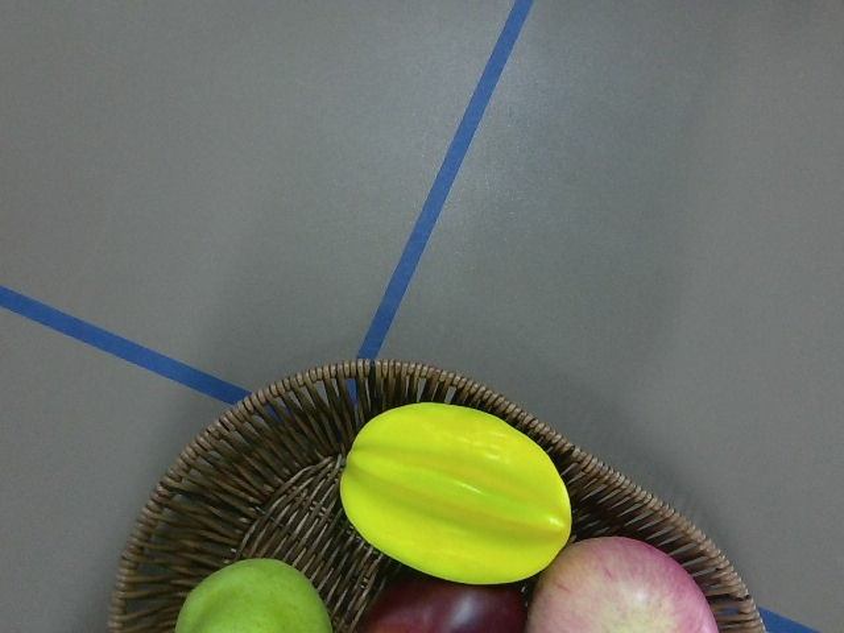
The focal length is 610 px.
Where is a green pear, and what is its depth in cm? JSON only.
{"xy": [256, 594], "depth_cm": 25.7}
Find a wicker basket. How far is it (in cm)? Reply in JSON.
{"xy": [251, 491], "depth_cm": 30.2}
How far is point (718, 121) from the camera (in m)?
0.367
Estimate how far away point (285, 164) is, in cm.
34.6
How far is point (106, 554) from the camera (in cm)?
30.8
